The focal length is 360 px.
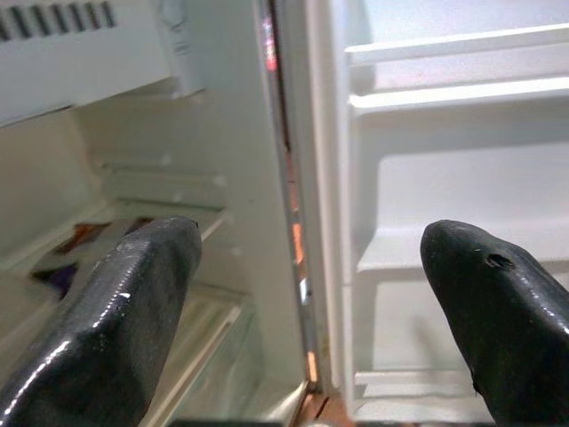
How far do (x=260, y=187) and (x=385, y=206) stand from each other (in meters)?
0.16

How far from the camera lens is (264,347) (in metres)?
0.67

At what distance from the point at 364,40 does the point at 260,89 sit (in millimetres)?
123

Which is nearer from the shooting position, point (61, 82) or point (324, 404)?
point (61, 82)

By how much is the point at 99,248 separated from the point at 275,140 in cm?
24.2

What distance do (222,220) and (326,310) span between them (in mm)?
202

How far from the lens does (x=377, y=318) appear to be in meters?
0.58

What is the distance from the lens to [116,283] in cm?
6.4

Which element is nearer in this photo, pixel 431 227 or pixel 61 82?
pixel 431 227

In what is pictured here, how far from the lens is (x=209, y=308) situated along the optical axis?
1.849 feet

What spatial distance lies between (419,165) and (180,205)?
1.137ft

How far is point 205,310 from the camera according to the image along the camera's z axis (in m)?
0.56

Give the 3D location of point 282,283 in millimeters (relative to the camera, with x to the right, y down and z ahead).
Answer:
(-13, 108, 569)

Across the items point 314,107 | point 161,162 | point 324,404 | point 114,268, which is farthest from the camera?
point 324,404

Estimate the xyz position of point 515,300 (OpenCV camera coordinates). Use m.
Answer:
(0.040, 0.015, 0.064)

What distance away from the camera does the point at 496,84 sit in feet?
1.05

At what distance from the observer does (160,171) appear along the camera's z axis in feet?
1.73

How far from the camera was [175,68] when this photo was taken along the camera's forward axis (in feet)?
1.26

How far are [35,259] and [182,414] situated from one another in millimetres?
273

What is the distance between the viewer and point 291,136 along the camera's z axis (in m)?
0.43

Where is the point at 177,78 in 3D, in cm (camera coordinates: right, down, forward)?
(-12.2, -14.6, 38.7)

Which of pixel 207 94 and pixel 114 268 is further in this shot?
pixel 207 94

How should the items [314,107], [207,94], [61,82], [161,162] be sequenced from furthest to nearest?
1. [161,162]
2. [207,94]
3. [314,107]
4. [61,82]
